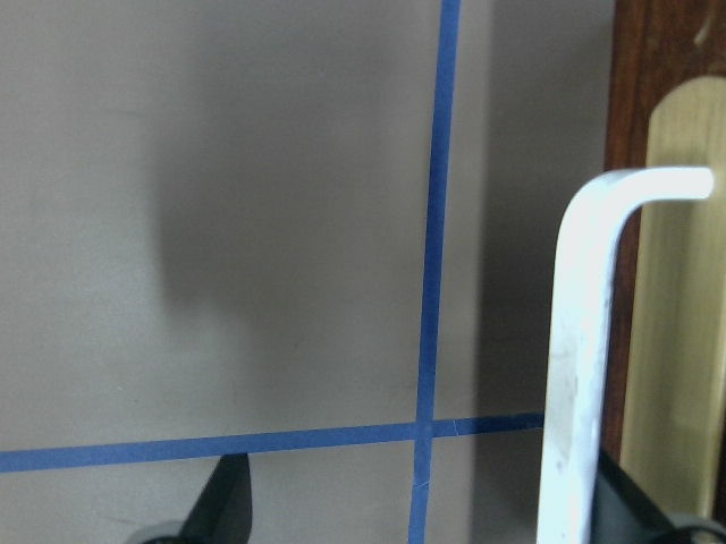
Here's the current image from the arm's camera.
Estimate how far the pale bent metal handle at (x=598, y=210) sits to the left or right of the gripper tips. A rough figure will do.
Right: 0.05 meters.
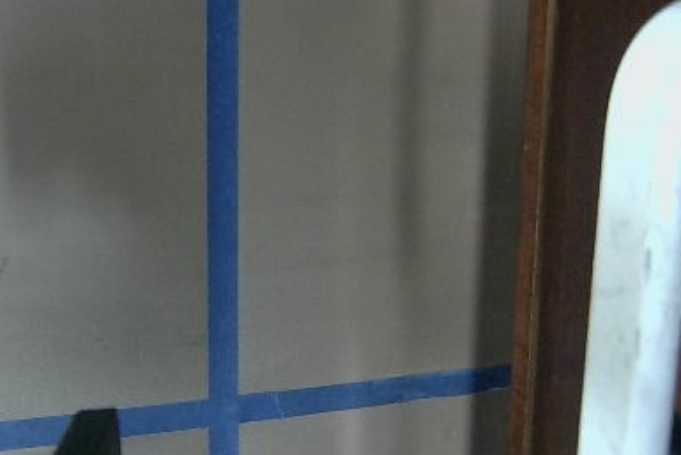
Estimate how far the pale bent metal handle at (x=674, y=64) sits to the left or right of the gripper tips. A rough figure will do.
Right: 0.05 meters.
